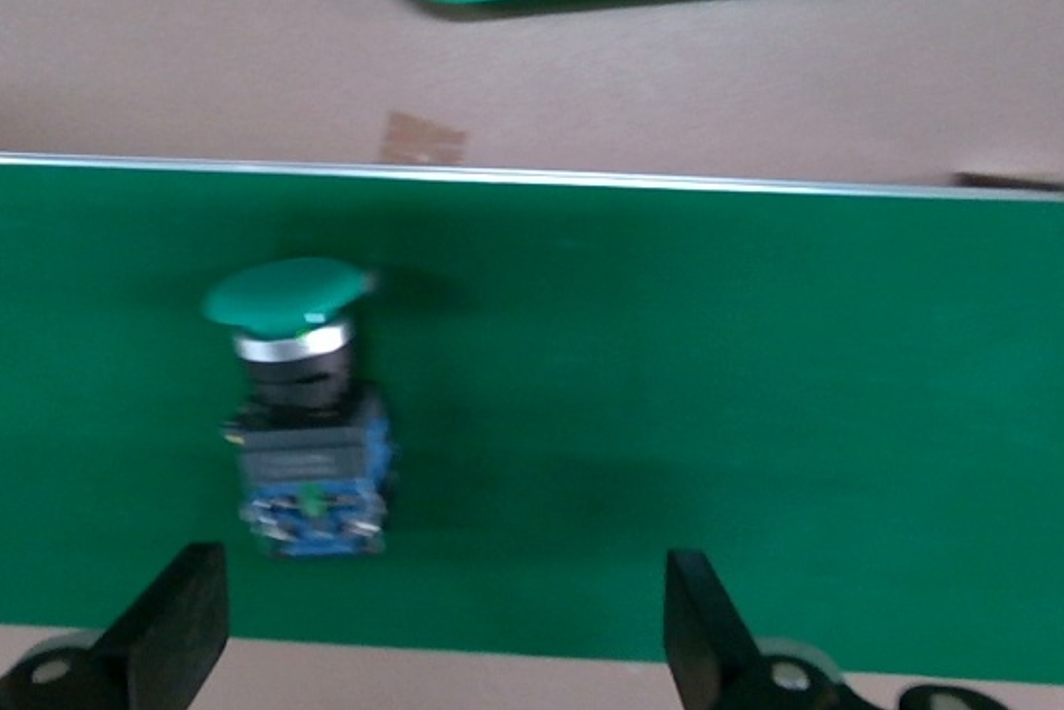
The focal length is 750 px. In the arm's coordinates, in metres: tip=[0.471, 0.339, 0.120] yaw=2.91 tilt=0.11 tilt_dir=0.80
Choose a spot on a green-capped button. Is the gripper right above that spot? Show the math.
Green-capped button: at (308, 409)
Where the gripper would land: (473, 462)
Offset right in the image ≈ -0.038 m
Offset up in the image ≈ 0.026 m
Image right, in the arm's axes = (cos(yaw), sin(yaw)) = (cos(2.91), sin(2.91)) = (-0.973, 0.230)
Image up, in the arm's axes = (-sin(yaw), cos(yaw)) = (-0.230, -0.973)
Move = offset right × image right + offset up × image up = -0.038 × (-0.973, 0.230) + 0.026 × (-0.230, -0.973) = (0.031, -0.034) m
New position = tip + move = (0.471, 0.339) + (0.031, -0.034) = (0.502, 0.305) m
Distance to move = √(0.031² + (-0.034)²) = 0.046 m
Lined up (within 0.02 m)? 0.046 ≥ 0.02, so no
